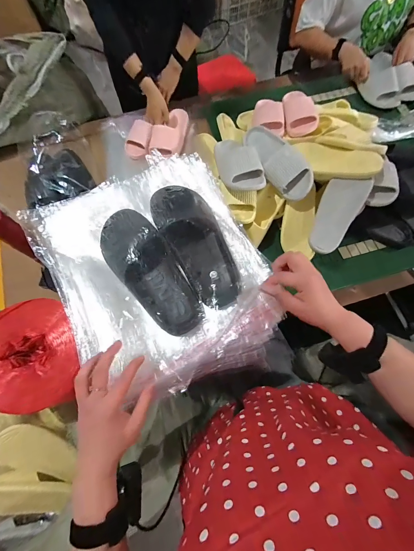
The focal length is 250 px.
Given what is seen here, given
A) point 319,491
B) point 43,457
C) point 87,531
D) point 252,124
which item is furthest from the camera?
point 252,124

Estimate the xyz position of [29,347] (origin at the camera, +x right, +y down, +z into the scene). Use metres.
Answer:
(-0.450, 0.183, 0.643)

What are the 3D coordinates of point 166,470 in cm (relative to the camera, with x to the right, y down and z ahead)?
(-11.6, 56.4, 72.9)

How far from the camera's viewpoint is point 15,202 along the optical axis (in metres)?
0.879

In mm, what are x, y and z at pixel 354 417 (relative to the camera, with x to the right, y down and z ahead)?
(246, 238, 423)

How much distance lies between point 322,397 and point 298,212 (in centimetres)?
53.2

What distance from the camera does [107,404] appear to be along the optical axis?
35.5 cm

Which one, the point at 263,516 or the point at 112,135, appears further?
the point at 112,135

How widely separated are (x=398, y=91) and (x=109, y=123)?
1249 millimetres

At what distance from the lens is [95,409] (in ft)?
1.142

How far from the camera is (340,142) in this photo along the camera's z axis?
752mm

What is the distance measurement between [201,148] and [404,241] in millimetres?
783

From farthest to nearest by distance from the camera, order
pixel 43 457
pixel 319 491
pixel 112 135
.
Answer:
1. pixel 112 135
2. pixel 43 457
3. pixel 319 491

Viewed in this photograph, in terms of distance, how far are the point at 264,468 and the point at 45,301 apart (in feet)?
2.343

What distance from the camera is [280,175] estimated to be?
2.400 feet

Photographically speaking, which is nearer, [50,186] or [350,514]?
[350,514]

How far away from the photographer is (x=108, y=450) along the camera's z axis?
341mm

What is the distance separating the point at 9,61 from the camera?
3.297ft

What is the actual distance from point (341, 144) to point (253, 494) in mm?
868

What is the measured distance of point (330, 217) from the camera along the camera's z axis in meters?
0.729

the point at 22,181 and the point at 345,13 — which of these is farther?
the point at 345,13

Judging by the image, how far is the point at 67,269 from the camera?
1.702 feet

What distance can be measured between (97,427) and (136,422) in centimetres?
5.1
